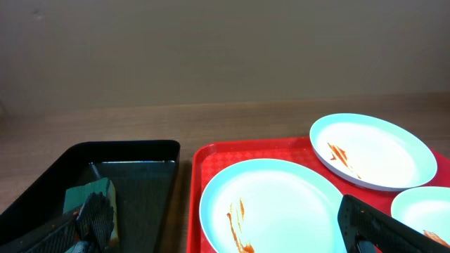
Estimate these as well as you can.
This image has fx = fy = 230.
the sponge left-right relation to gripper = left
distance, fingertips to the pale plate located at [420, 204] = 0.327m
